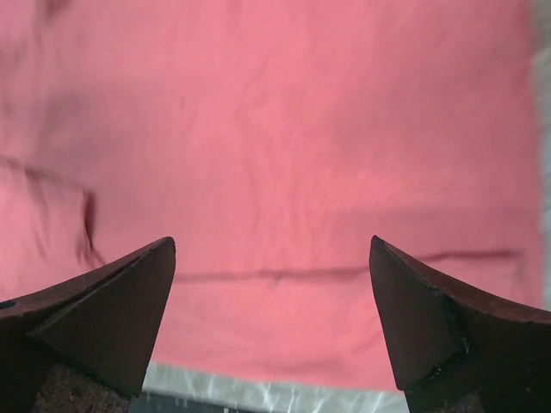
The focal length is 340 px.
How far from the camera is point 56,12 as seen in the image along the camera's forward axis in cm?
32.4

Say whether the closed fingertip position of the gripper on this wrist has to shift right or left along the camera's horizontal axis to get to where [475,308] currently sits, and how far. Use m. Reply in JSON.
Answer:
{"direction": "right", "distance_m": 0.048}

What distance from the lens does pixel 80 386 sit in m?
0.081

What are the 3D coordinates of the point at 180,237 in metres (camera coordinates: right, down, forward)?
(-0.098, 0.032, 0.326)

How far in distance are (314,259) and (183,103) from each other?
17.6cm

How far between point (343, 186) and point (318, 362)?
162mm

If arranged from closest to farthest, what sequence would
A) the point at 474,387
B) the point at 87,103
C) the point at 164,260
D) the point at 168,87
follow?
the point at 474,387, the point at 164,260, the point at 168,87, the point at 87,103

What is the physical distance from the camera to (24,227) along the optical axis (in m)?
0.397

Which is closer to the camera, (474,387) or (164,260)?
(474,387)

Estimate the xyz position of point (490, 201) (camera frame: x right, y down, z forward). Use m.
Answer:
(0.143, -0.002, 0.230)

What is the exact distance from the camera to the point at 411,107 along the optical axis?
0.771ft

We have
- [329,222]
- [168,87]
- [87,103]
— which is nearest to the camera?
[329,222]

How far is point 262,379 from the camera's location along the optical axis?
32.9 cm

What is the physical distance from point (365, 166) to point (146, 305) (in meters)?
0.186

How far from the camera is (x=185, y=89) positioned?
0.960 ft

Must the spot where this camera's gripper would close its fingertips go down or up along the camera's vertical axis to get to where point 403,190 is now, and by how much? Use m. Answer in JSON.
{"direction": "up", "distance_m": 0.029}

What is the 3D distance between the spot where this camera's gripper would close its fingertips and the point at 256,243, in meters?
0.153

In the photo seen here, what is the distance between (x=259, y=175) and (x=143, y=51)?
0.154m

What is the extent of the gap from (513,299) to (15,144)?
0.510m

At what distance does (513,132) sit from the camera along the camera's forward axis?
0.217m

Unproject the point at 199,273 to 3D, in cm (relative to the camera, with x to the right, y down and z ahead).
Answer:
(-8.0, 6.6, 32.8)

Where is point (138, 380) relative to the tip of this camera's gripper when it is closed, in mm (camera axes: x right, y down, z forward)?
(-43, 41, -36)

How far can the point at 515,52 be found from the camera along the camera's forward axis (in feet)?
0.684

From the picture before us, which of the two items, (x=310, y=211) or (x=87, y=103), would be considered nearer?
(x=310, y=211)

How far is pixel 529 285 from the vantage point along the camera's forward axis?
0.760 feet

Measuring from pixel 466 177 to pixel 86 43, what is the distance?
0.353 meters

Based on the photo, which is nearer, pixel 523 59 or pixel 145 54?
pixel 523 59
